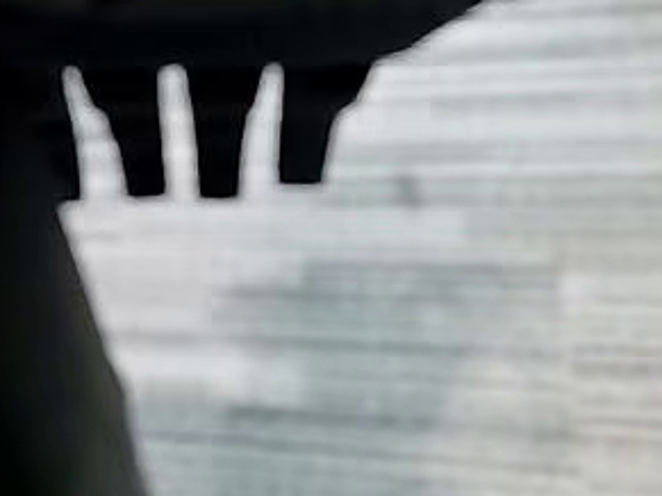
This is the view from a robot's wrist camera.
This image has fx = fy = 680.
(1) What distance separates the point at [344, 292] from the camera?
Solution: approx. 63.3 cm
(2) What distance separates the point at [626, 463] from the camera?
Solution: approx. 57.9 cm
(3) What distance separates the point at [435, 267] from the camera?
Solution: approx. 63.6 cm
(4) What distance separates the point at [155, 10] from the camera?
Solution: approx. 6.0 cm
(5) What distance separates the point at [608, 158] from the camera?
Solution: approx. 66.3 cm
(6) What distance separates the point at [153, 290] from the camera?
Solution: approx. 64.2 cm
